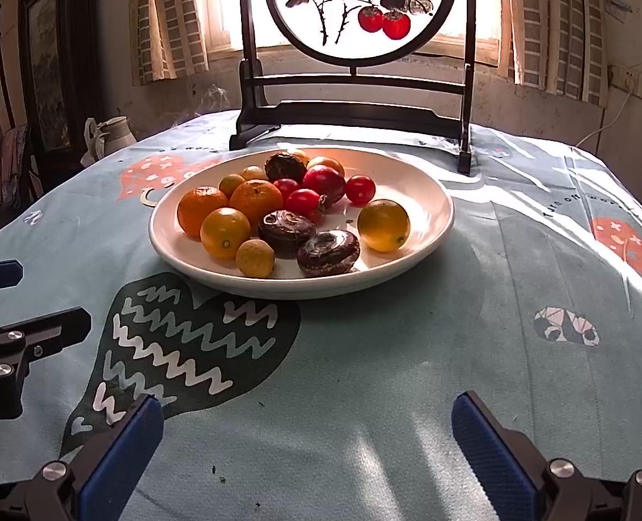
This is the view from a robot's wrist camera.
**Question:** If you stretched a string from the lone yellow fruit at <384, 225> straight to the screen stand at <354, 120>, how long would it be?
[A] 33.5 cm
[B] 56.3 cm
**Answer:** A

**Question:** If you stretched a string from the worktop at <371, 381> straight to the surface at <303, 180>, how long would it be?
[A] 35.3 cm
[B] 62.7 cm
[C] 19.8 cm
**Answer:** C

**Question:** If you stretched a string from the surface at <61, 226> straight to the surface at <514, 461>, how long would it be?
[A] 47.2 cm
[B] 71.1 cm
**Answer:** A

